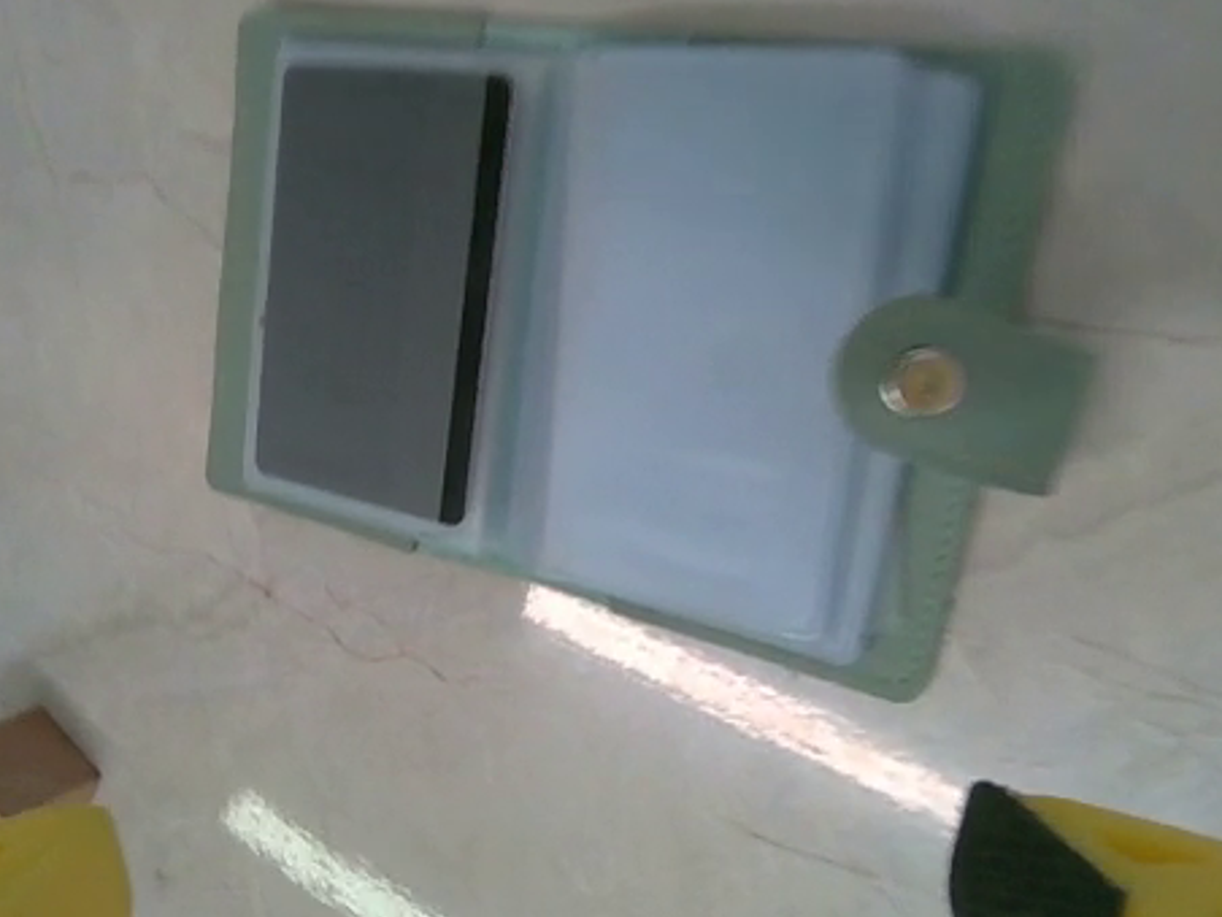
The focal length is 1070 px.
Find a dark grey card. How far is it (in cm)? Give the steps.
Pixel: (374, 290)
Opposite edges: (356, 497), (398, 69)
Apparent span = √((398 − 356)² + (497 − 69)²) = 430 px
Actual span ≈ 8.4 cm
Distance from the camera = focal length × actual span ÷ apparent span = 1070 × 8.4 ÷ 430 = 20.9 cm
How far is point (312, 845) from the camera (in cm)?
25.7
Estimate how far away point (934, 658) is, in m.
0.176
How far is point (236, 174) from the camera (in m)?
0.236
